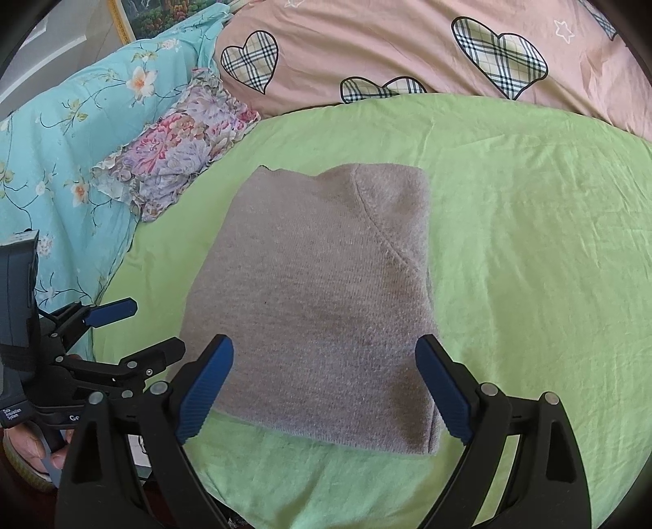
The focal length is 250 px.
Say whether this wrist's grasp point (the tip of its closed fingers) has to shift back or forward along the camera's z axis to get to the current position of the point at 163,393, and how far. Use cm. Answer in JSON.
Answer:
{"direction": "back", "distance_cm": 6.3}

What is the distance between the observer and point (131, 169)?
0.44 metres

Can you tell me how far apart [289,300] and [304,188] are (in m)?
0.17

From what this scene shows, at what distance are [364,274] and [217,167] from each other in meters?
0.54

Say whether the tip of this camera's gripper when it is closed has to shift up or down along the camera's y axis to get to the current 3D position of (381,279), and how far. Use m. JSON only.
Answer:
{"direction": "up", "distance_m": 0.028}

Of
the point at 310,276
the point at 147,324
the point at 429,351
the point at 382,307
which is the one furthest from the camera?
the point at 147,324

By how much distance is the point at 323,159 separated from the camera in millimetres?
398

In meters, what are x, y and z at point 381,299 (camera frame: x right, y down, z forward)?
(0.039, 0.021, 0.163)

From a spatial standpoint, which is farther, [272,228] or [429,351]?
[272,228]

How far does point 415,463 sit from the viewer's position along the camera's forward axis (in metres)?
0.12

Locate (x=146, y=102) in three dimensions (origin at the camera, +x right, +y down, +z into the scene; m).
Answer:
(-0.466, -0.438, 0.427)

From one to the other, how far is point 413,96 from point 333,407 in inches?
22.02

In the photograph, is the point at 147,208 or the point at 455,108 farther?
the point at 147,208

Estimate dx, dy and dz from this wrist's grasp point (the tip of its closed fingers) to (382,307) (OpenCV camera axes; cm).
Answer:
(3.8, -1.1, 3.1)

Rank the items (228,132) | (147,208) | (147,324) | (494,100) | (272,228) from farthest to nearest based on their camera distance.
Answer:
1. (228,132)
2. (147,208)
3. (494,100)
4. (147,324)
5. (272,228)

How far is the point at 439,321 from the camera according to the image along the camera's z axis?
0.19m

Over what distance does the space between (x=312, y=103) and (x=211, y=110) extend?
28.7 cm

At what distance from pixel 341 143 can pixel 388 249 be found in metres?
0.31

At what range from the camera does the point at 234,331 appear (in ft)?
0.61

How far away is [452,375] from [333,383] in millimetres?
91

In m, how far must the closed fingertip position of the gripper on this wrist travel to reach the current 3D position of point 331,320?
0.04

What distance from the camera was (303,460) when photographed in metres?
0.14

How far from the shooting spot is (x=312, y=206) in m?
0.25

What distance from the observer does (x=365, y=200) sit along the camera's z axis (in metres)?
0.23

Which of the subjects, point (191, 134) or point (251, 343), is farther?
point (191, 134)

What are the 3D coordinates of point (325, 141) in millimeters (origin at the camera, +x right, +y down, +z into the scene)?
(4, -238, 429)

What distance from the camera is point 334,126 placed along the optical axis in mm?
453
